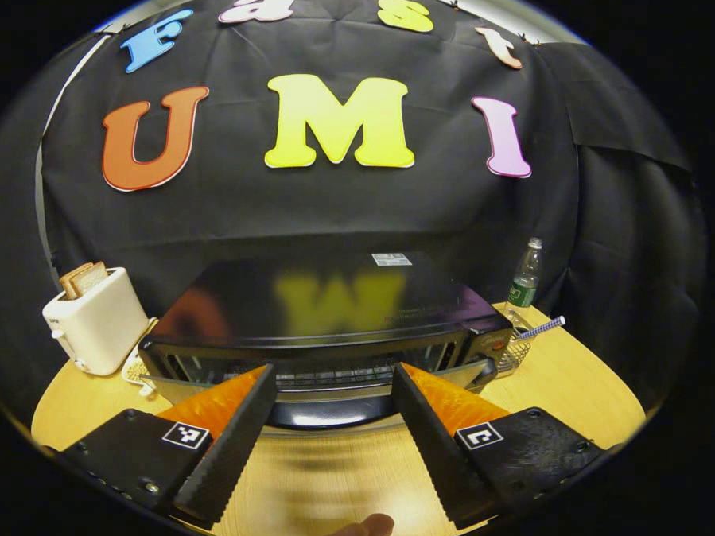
The distance from the camera to the electric oven at [318, 330] is 17.4 cm.
Looking at pixel [504, 167] and pixel [338, 351], the one further back is pixel [504, 167].
Seen from the camera, pixel [417, 403] lies at a depth of 10.2 cm.
